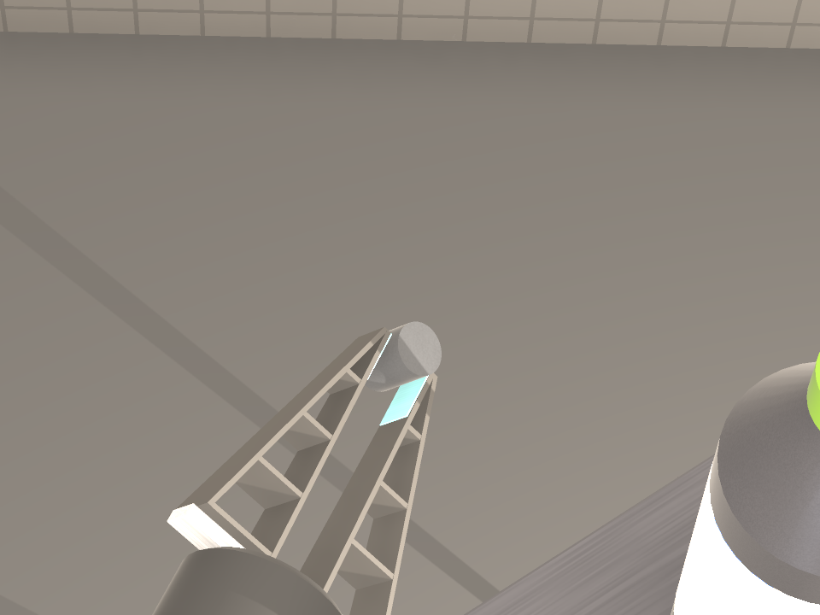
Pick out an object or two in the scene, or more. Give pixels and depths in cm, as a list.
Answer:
- cylinder (406, 357): 100.0 cm

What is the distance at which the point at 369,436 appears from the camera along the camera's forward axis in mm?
1126

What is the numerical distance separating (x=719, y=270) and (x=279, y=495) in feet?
0.970

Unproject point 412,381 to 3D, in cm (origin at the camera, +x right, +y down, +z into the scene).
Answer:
(0.1, 2.8, 101.7)

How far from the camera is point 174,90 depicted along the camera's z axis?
1.218 metres

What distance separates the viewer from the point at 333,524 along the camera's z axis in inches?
38.67

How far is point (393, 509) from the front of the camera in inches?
38.99

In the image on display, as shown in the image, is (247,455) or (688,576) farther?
(247,455)

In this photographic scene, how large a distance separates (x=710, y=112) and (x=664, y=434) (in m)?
0.171

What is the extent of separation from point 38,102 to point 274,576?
1.207 ft

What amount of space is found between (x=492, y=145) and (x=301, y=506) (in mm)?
302

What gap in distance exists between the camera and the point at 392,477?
1004 mm

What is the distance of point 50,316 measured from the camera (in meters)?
1.152

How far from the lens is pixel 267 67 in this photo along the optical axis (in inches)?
48.33

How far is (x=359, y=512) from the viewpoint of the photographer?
97.3 centimetres

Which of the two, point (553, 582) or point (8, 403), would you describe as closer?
point (553, 582)

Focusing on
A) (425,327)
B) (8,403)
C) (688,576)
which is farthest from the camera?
(8,403)

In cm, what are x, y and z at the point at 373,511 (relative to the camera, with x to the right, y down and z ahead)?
(-1.3, 7.5, 99.7)
